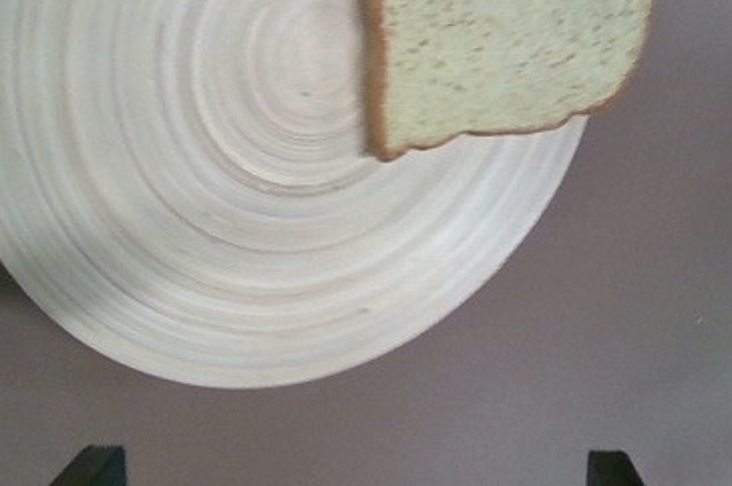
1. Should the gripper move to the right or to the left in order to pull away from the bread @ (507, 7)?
left
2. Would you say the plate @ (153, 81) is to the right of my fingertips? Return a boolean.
false
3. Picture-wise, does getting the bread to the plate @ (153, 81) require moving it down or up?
down
